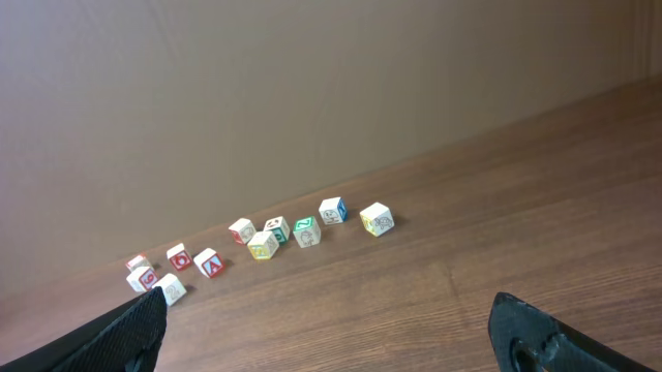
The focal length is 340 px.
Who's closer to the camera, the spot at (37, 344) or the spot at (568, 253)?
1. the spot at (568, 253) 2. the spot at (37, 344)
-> 1
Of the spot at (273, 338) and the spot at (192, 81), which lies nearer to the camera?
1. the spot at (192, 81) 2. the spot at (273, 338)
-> 2
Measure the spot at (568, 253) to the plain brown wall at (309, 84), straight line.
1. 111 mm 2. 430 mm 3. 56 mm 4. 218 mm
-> 2
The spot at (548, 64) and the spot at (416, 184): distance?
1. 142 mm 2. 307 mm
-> 2
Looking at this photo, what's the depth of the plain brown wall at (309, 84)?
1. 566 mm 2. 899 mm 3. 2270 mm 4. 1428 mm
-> 1
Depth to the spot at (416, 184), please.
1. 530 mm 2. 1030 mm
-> 1
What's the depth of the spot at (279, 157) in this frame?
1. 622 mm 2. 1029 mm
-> 1
